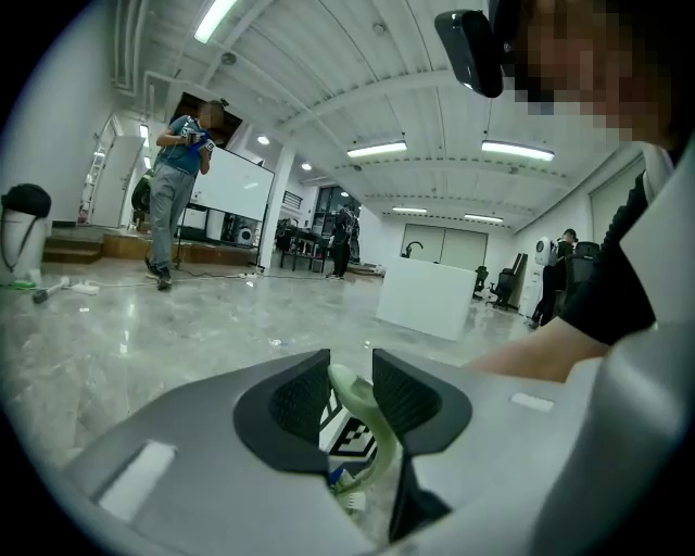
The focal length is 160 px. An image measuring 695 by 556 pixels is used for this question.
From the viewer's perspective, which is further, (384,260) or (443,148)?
(384,260)

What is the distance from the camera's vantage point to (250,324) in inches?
32.69

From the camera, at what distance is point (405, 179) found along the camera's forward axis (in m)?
4.021

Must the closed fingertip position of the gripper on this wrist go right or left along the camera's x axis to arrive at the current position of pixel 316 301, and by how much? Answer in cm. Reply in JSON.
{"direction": "left", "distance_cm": 35.2}

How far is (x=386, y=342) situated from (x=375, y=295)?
147.1cm

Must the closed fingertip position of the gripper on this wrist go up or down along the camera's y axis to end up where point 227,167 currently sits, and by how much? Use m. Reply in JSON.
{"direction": "up", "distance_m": 1.589}

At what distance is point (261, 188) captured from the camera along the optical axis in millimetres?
2296

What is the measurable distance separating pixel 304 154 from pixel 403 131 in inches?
86.14

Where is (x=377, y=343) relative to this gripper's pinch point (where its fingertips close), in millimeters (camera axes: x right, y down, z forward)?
(152, 370, 843)

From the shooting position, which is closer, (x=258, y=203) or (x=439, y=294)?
(x=439, y=294)

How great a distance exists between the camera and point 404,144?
7.458 ft

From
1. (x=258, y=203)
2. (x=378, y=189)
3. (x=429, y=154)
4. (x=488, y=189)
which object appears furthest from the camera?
(x=378, y=189)

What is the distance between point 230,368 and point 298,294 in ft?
3.955

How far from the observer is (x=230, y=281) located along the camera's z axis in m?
1.528

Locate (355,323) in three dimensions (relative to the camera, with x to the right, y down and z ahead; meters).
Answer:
(0.033, 0.368, 1.218)

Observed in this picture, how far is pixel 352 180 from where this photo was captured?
466.5 centimetres

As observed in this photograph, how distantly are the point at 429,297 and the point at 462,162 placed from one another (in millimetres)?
3219

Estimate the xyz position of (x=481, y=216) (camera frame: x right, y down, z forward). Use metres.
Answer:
(4.022, -1.807, 4.104)

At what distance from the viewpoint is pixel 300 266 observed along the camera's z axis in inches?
159.62

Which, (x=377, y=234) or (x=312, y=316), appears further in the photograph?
(x=377, y=234)

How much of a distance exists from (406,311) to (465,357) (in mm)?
569

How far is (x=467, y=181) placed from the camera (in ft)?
10.622

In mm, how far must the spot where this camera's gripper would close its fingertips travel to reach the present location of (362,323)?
1182

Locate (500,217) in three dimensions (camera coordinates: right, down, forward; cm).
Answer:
(454.4, -175.5, 381.4)

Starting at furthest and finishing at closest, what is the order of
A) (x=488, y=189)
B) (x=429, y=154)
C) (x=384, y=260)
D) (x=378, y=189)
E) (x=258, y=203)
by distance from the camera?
(x=384, y=260), (x=378, y=189), (x=488, y=189), (x=429, y=154), (x=258, y=203)

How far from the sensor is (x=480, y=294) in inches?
192.50

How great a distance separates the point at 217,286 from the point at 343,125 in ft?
10.775
